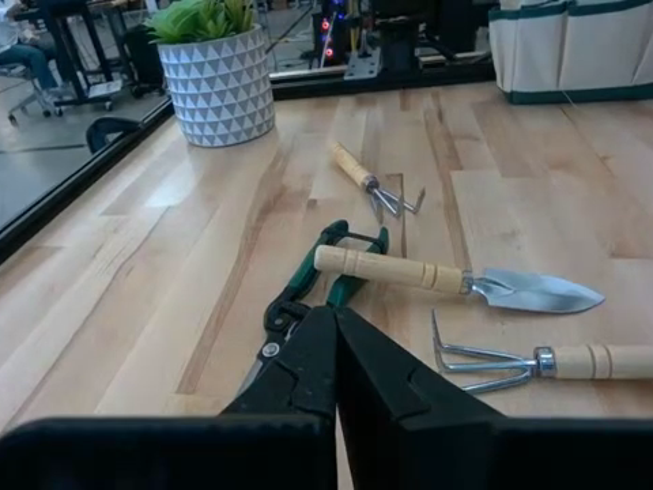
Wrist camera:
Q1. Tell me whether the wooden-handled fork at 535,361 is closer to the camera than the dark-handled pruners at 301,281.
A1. Yes.

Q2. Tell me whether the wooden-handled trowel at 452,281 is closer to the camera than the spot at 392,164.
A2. Yes.

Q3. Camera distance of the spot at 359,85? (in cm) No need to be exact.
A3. Approximately 68 cm.

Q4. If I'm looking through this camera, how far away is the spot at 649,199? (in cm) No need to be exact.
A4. Approximately 36 cm.

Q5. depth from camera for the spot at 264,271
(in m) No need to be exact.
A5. Approximately 0.33 m.

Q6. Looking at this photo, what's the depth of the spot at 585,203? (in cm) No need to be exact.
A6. Approximately 37 cm.

